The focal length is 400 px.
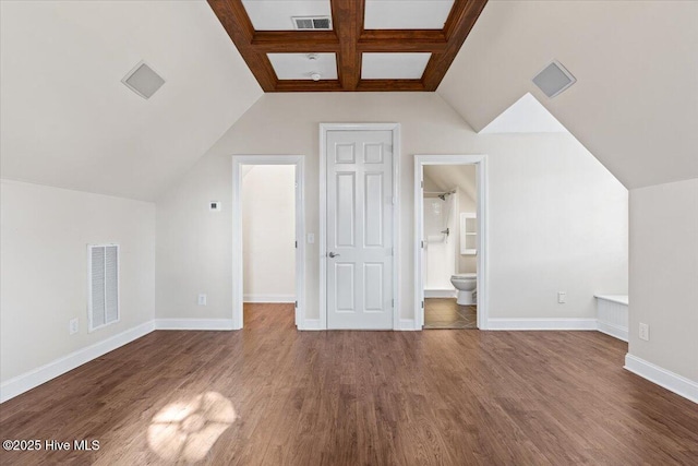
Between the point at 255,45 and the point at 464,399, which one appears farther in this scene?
the point at 255,45

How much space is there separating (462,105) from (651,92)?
229cm

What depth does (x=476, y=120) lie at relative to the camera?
14.9ft

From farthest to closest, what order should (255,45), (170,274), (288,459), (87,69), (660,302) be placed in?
(170,274), (255,45), (660,302), (87,69), (288,459)

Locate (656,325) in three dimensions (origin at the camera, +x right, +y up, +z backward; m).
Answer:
(2.37, -0.72, -3.06)

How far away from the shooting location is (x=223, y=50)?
3.56 metres

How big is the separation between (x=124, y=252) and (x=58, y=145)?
1.63 meters

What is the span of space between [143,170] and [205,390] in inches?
92.6

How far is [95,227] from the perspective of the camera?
3.75 metres

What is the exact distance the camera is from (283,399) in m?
2.76

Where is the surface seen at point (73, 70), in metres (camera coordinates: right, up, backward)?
(-1.73, 1.02, -2.49)

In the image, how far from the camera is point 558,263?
4.71 meters

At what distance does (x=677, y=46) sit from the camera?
207 centimetres

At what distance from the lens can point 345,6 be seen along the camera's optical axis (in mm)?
2984

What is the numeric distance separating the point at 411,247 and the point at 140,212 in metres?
3.18

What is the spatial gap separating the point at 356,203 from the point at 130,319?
2.83m

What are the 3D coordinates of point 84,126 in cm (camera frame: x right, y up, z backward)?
(-195, 79, -291)

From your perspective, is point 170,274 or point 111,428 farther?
point 170,274

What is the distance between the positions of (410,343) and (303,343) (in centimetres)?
113

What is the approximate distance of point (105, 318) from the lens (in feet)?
12.7

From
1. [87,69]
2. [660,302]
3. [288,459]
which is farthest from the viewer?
[660,302]

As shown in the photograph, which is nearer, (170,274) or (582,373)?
(582,373)

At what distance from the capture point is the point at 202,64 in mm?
3486
